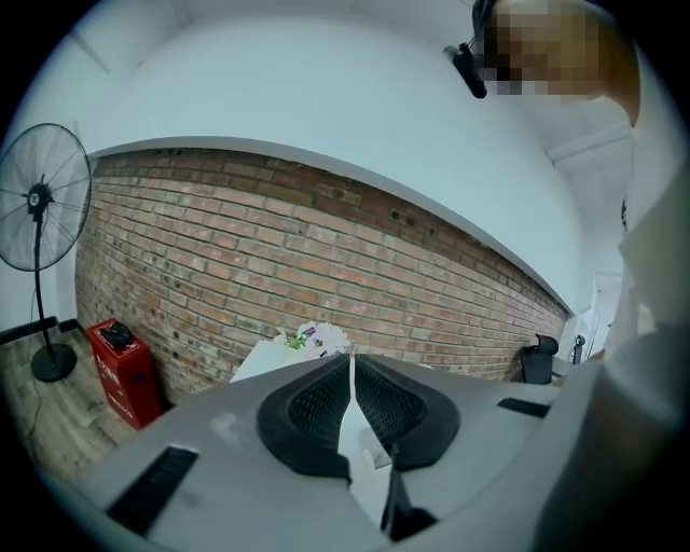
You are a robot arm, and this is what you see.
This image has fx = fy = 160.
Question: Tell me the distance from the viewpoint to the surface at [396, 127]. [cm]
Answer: approx. 46.5 centimetres

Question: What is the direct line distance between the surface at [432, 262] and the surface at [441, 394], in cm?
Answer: approx. 72.3 centimetres

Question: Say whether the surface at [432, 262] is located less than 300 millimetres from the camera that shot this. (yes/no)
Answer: no

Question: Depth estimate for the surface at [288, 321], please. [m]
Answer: approx. 0.591 metres

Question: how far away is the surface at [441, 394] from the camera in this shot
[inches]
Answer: approx. 2.1 inches

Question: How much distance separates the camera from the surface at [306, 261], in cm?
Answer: approx. 58.8 centimetres

